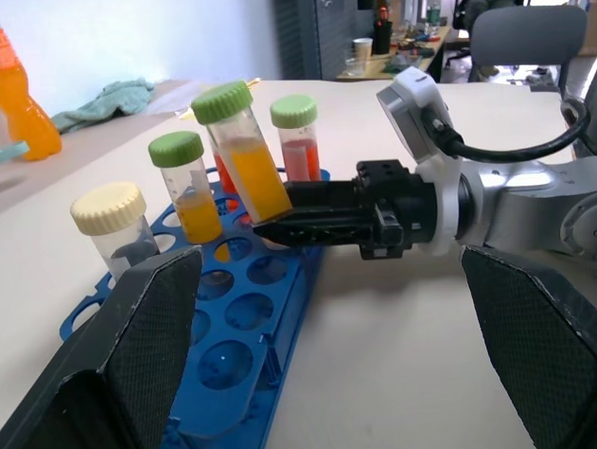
Q1. What's the camera's distance to pixel (448, 183)? Tell me briefly.
A1. The camera is 22 centimetres from pixel (448, 183).

Q2. Depth check: is pixel (569, 404) in front of pixel (448, 138) from the camera's point of view?
A2. Yes

Q3. Find the depth of pixel (489, 327). Tell me briefly.
A3. It's roughly 9 centimetres from the lens.

Q4. Give the 3D distance separating pixel (375, 436) and pixel (489, 327). Tell me briefly.
A4. Somewhere around 13 centimetres.

Q5. Q: distance between pixel (569, 404) and pixel (365, 336)? Tell me briefly.
A5. 18 centimetres

Q6. Looking at this photo, would you say pixel (546, 370) is nearer to the camera than pixel (375, 436)?
A6. Yes

